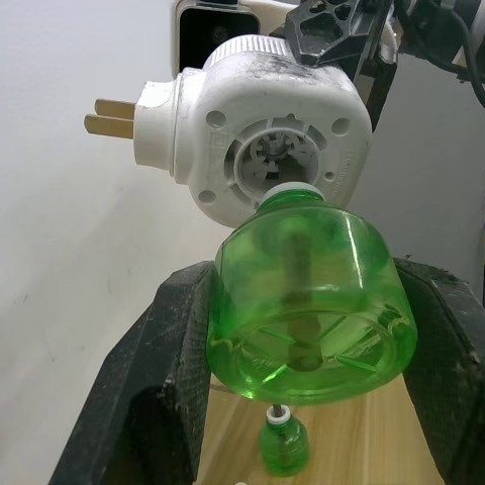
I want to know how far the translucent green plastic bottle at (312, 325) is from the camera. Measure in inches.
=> ~3.0 in
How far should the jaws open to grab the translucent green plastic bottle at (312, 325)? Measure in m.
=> ~0.039 m
